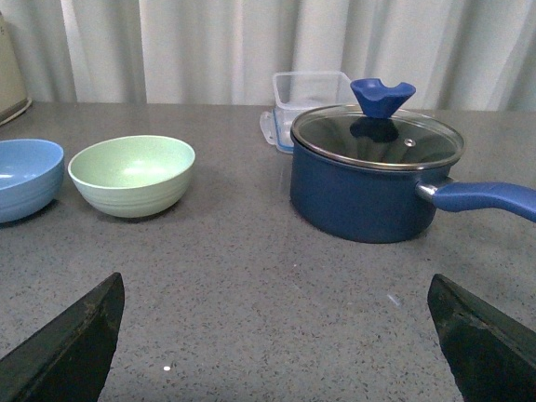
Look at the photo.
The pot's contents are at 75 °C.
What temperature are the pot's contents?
The pot's contents are at 75 °C.
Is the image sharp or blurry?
Mostly sharp
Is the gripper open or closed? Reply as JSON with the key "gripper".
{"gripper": "open"}
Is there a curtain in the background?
Yes, there is
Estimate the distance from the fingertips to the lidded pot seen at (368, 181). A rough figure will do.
About 25 centimetres
